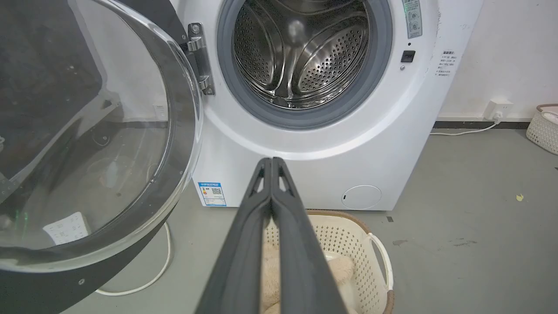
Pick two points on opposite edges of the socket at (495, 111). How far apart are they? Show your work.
True span ≈ 11.4 cm
Edge pixels: (491, 120), (504, 98)
Apparent span = sqrt((504 - 491)^2 + (120 - 98)^2) = 26 px
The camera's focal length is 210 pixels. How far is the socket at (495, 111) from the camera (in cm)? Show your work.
Depth = focal length * true span / apparent span = 210 * 11.4 / 26 = 92.1 cm
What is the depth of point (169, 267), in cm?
57.4
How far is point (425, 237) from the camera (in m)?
0.62
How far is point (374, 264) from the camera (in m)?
0.43
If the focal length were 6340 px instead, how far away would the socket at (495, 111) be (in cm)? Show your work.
Depth = focal length * true span / apparent span = 6340 * 11.4 / 26 = 2779.8 cm
